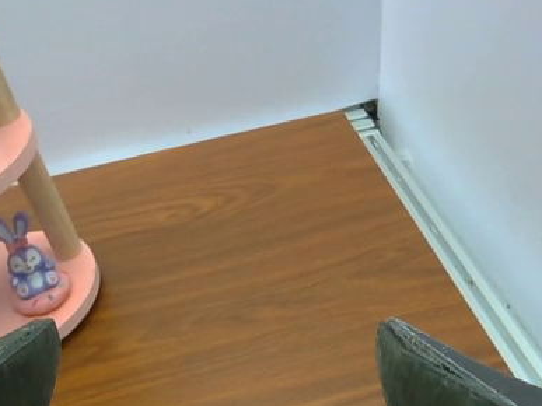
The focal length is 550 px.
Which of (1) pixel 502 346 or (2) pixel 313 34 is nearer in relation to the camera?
(1) pixel 502 346

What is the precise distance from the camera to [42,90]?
699 mm

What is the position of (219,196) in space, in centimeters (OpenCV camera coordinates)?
(-6.4, -0.7, 66.9)

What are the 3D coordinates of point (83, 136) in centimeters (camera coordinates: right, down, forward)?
(-25.8, -9.1, 74.8)

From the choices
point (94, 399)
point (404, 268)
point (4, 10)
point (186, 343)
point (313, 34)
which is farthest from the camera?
point (313, 34)

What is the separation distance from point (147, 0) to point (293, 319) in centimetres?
41.8

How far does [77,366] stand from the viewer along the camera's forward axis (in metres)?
0.488

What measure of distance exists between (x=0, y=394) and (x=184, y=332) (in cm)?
41.5

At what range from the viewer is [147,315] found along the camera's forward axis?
52.9 cm

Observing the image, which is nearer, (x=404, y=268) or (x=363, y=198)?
(x=404, y=268)

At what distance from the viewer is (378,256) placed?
0.563 meters

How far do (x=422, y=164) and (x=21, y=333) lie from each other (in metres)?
0.621

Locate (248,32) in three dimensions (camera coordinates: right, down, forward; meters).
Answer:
(-0.030, -0.213, 0.720)

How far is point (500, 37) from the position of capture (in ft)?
1.607

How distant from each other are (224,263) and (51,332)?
1.440ft

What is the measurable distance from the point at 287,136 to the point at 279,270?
0.821 feet

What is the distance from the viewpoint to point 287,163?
27.84 inches

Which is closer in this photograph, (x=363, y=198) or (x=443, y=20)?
(x=443, y=20)

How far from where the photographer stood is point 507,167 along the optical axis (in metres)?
0.514

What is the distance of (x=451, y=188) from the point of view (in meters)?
0.625

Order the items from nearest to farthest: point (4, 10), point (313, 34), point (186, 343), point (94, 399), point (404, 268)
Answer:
point (94, 399), point (186, 343), point (404, 268), point (4, 10), point (313, 34)

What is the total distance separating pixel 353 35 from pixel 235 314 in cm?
42.1

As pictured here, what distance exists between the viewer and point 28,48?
665 mm
